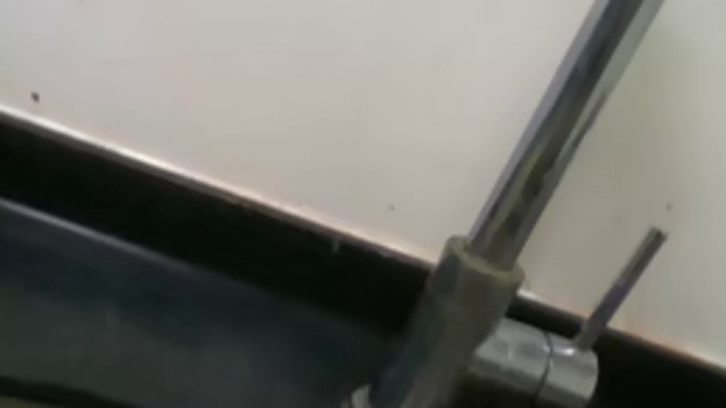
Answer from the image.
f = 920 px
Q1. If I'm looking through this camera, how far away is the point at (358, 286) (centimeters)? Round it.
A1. 52cm.

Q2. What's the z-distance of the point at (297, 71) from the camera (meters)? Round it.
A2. 0.49m.

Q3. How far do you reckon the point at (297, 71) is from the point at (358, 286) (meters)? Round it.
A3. 0.13m.

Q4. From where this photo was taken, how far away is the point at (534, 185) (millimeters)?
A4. 403mm.

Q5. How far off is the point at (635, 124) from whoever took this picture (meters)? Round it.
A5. 0.51m.

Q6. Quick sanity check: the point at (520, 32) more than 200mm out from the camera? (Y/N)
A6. Y.

